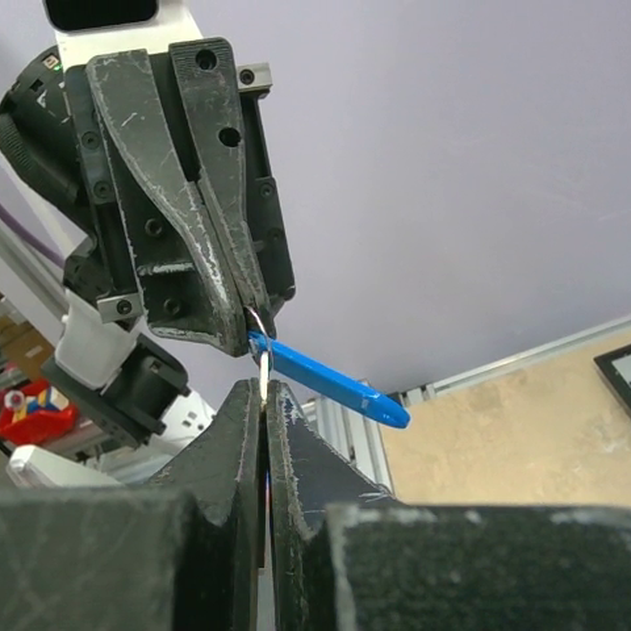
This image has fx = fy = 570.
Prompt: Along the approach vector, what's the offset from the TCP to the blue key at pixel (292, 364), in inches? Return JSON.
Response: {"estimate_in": 0.4}

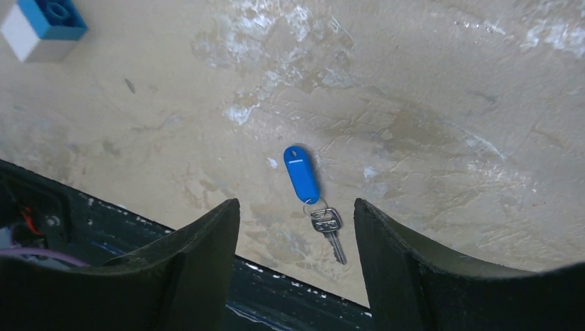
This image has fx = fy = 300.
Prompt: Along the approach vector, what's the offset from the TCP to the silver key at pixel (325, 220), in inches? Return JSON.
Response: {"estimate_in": 2.1}

